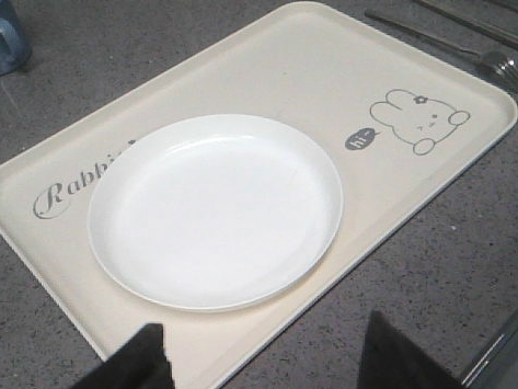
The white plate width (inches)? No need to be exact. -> That'd be about 7 inches.
